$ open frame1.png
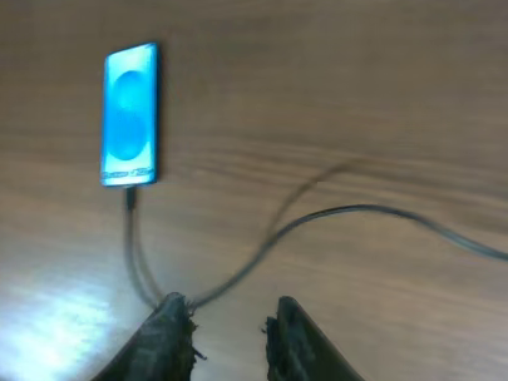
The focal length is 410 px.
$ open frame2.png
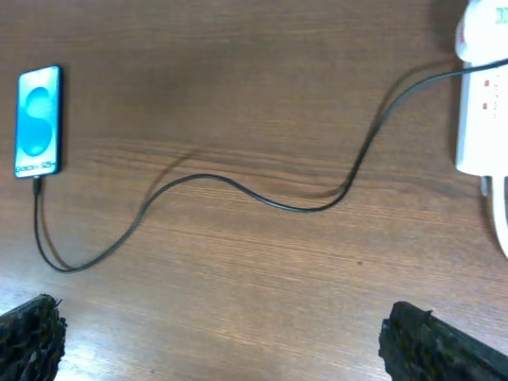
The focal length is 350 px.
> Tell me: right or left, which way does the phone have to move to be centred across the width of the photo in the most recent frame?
right
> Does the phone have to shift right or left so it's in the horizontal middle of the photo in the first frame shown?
right
